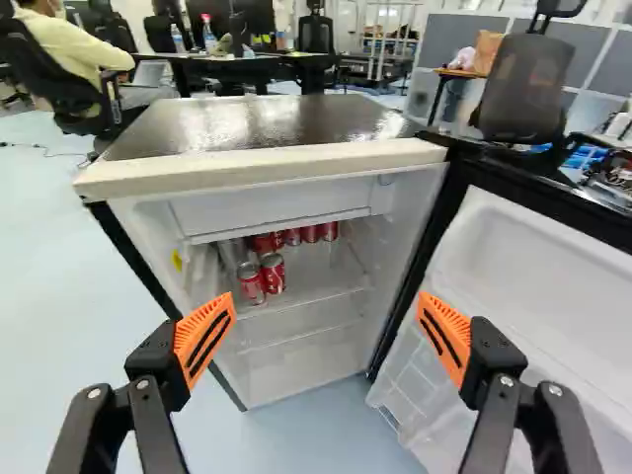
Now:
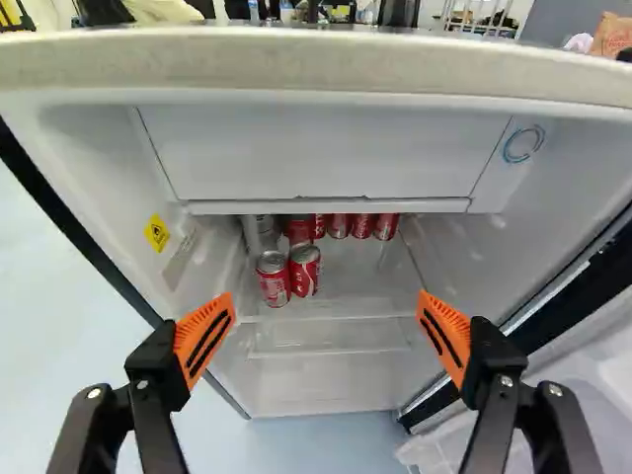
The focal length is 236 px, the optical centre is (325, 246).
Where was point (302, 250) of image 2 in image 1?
[269, 258]
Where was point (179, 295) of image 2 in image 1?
[193, 302]
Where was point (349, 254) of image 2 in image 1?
[305, 255]
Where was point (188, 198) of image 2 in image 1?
[190, 235]
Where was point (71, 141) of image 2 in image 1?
[140, 215]
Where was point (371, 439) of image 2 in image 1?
[348, 397]
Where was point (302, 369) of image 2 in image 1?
[284, 358]
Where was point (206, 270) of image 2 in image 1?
[203, 283]
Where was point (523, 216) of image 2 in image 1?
[398, 214]
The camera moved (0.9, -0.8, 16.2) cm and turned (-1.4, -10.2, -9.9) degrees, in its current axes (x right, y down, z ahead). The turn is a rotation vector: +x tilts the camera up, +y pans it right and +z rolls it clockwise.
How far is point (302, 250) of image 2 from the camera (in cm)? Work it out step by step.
In image 1: (269, 258)
Lens distortion: small
Corrected for the turn = (269, 258) rotated by (1.4, 10.2, 9.9) degrees = (311, 246)
Shift in x = 311 - 302 = 9 px, too small to triangulate
Depth: about 43.3 cm
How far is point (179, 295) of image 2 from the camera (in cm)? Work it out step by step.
In image 1: (193, 302)
Lens distortion: small
Corrected for the turn = (193, 302) rotated by (1.4, 10.2, 9.9) degrees = (238, 274)
Shift in x = 238 - 179 = 59 px
Pixels from centre = 238 - 325 = -87 px
Depth = (focal length * move right - pixels from centre * move ahead) / shift = (236 * 0.9 - (-87) * 16.2) / 59 = (212.4 - (-1409.4)) / 59 = 1621.8 / 59 = 27.5 cm
